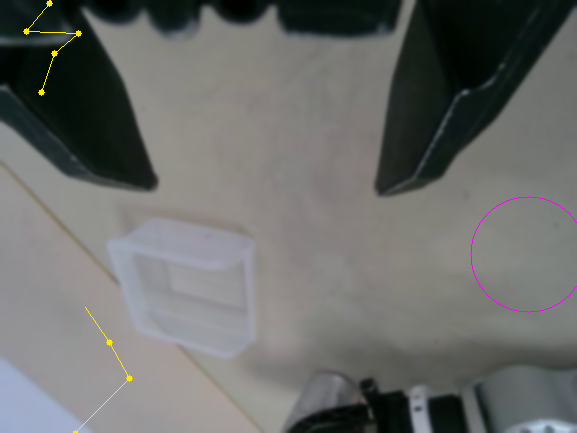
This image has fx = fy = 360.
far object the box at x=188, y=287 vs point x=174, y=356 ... point x=174, y=356
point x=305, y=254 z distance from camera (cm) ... 27
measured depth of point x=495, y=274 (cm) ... 23
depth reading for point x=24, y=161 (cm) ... 32
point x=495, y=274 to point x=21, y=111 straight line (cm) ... 25
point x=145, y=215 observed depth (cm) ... 30
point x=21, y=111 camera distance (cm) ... 6
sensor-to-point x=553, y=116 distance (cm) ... 17
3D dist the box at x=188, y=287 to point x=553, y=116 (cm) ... 30
